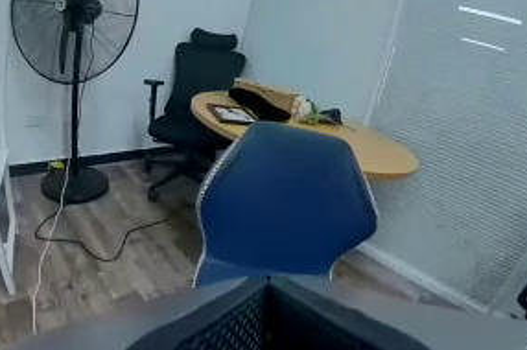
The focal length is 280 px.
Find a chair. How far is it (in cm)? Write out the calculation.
Position in the image: (286, 205)
Opposite edges: (197, 207), (371, 192)
Size in pixels = √((371 - 197)² + (207 - 192)²) = 175 px
True size ≈ 43.6 cm
Depth = focal length · true size / size in pixels = 280 · 43.6 / 175 = 69.8 cm
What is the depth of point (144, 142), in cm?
201.3
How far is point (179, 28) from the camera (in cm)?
184.2
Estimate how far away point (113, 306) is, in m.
0.88
